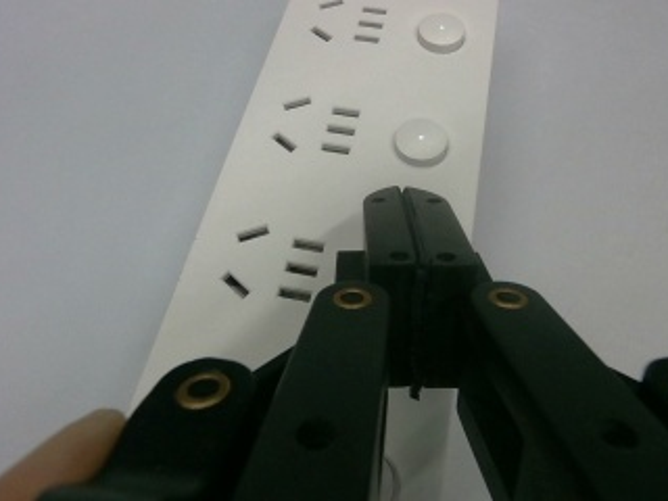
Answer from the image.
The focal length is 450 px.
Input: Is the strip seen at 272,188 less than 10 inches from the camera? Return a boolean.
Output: true
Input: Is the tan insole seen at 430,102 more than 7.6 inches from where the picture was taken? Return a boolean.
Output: no tan insole in view
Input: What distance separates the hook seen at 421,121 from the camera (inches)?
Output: can't see any hook
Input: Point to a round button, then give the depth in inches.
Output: 422,142, 4.7 inches
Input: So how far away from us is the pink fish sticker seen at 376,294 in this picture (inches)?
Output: not in view
